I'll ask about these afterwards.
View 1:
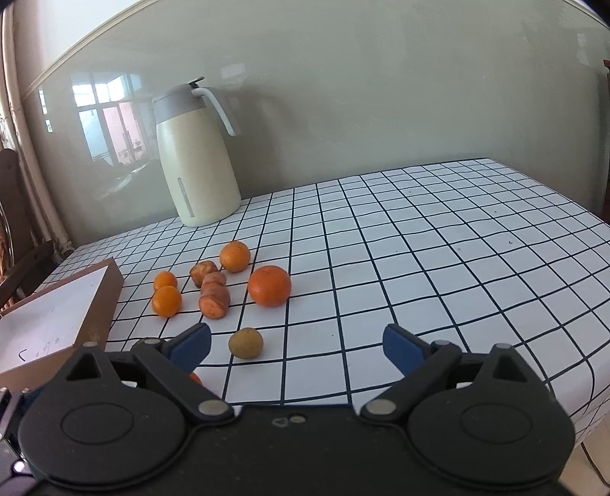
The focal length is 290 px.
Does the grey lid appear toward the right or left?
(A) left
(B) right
A

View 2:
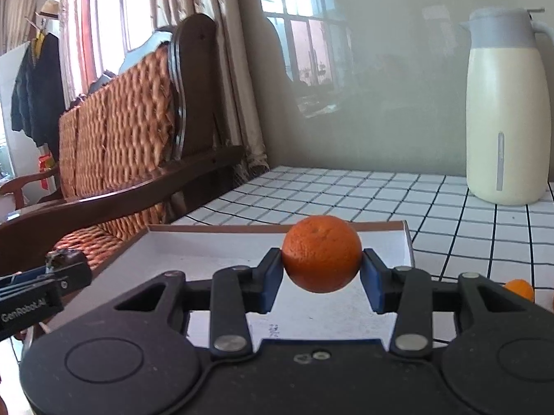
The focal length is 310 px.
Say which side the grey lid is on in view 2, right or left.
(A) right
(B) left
A

